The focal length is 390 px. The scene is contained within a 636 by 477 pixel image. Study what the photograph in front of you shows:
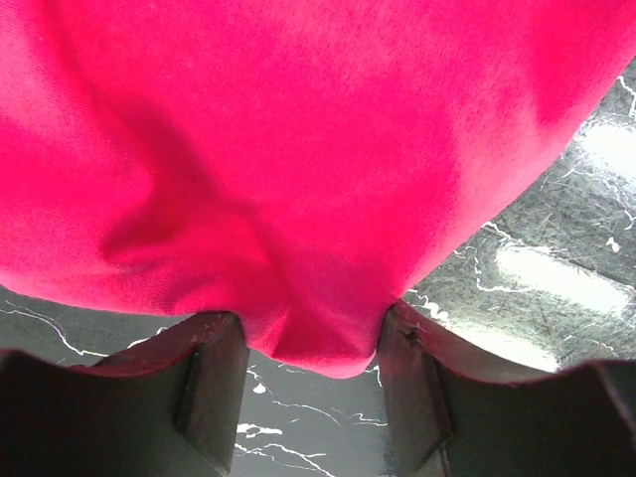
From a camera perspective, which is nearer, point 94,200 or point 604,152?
point 94,200

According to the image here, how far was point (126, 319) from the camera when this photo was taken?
15.5 cm

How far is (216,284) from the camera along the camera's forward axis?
0.12 meters

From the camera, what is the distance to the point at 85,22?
9.0 cm

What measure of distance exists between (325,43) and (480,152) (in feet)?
0.16

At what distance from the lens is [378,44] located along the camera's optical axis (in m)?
0.09

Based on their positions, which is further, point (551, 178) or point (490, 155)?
point (551, 178)

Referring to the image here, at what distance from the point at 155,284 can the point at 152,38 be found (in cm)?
6.8

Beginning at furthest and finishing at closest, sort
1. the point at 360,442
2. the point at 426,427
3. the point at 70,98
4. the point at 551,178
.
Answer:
1. the point at 360,442
2. the point at 551,178
3. the point at 70,98
4. the point at 426,427

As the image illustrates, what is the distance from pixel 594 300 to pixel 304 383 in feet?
0.45

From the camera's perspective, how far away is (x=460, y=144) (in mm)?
104

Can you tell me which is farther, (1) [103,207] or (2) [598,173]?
(2) [598,173]

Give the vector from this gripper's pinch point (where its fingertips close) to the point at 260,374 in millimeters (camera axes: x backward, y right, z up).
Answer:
(-28, -25, -41)

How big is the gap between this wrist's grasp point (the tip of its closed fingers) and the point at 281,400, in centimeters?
7.1

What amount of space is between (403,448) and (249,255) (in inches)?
2.70

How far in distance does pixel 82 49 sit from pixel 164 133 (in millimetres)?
26

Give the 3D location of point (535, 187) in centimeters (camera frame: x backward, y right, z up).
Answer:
(-13.9, 7.8, 2.0)

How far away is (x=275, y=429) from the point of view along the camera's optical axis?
198 millimetres

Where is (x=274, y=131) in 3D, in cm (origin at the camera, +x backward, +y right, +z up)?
(-10.4, -1.2, 3.0)

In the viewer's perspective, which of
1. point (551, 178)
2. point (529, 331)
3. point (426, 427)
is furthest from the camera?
point (529, 331)

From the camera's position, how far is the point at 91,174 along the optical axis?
0.334ft

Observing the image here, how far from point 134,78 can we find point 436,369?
0.10 metres

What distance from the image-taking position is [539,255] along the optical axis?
0.15 meters

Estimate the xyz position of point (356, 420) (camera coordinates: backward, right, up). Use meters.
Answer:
(-0.200, 0.019, -0.093)

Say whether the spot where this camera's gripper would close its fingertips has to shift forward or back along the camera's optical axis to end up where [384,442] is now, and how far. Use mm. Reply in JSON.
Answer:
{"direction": "forward", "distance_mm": 63}

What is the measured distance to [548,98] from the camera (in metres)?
0.10

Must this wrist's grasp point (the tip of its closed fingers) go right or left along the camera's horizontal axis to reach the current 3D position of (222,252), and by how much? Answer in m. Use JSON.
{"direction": "left", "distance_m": 0.028}
